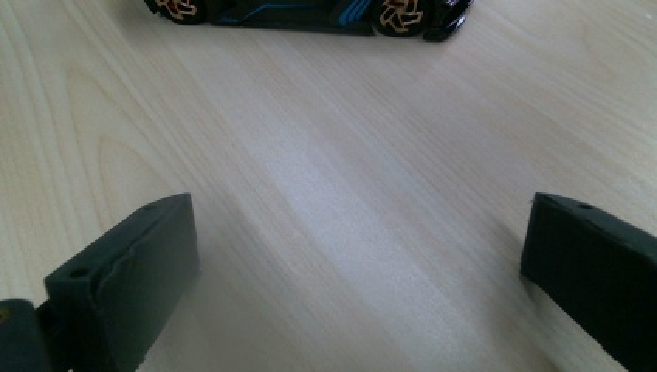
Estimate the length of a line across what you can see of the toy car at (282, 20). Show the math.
Physical span ≈ 12.3 cm
Endpoints: (172, 20), (464, 20)
Apparent span = 464 - 172 = 292 px
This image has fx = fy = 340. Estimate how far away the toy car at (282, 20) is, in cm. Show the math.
Distance = focal length * physical span / apparent span = 340 * 12.3 / 292 = 14.3 cm
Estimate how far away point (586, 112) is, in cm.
12.0
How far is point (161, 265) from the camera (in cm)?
6.9
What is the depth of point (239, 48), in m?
0.138
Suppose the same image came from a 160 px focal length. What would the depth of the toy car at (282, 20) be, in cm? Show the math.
Distance = focal length * physical span / apparent span = 160 * 12.3 / 292 = 6.7 cm
